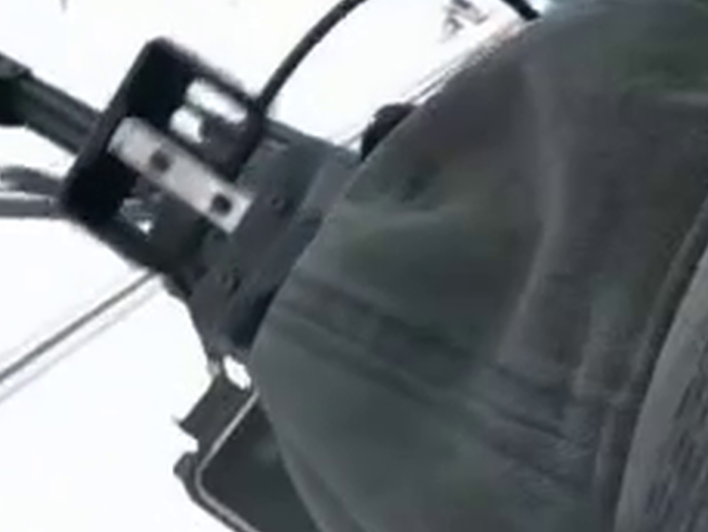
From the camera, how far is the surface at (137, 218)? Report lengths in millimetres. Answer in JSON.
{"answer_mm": 299}

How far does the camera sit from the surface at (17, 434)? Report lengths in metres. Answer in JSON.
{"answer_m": 3.652}

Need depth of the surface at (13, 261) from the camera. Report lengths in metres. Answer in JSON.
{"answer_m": 3.370}

